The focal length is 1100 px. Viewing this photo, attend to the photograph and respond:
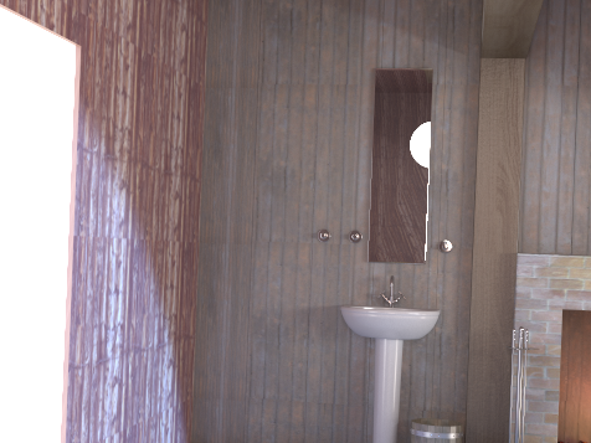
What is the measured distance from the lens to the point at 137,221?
578 centimetres

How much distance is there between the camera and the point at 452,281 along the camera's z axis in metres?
6.82

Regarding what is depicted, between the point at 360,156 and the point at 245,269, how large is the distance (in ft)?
3.34

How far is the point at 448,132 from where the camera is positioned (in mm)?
6857

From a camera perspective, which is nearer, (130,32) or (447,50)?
(130,32)

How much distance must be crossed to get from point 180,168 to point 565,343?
309cm

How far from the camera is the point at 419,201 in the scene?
6841 millimetres

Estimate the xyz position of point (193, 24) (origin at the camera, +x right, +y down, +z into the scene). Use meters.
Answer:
(-0.63, -1.21, 6.76)

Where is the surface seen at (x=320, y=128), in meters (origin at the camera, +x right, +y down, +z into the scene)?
(0.15, -0.58, 6.97)

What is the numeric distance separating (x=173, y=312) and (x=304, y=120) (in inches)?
58.6

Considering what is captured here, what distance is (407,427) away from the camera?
683 cm

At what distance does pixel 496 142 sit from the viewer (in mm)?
6719

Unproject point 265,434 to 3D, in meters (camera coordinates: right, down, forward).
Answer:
(-0.19, 1.36, 6.96)

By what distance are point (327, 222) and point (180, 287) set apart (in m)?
1.02

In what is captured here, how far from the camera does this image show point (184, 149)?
665 centimetres

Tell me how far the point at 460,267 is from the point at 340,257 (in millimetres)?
727

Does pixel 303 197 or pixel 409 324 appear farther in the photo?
pixel 303 197

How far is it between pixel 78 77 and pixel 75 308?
1043 mm

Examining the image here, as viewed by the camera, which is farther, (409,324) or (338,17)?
(338,17)

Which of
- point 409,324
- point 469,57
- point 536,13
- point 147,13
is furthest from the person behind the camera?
point 469,57

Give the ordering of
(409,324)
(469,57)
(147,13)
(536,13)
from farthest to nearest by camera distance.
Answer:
(469,57) → (409,324) → (147,13) → (536,13)

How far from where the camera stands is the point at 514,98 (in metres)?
6.71

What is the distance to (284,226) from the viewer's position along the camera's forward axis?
6992mm
